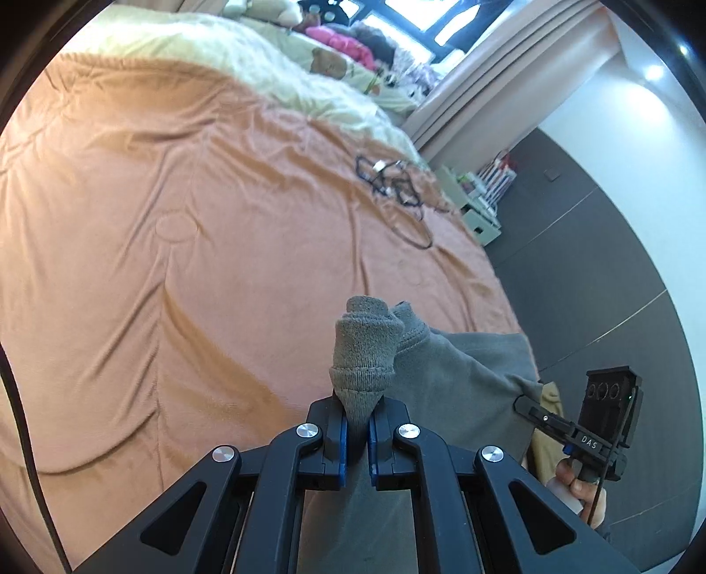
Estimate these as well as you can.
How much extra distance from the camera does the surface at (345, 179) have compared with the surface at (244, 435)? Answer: The surface at (345, 179) sits 29.5 cm further back.
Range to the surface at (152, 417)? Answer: Roughly 15.9 cm from the viewpoint.
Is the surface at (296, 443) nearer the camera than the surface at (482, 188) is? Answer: Yes.
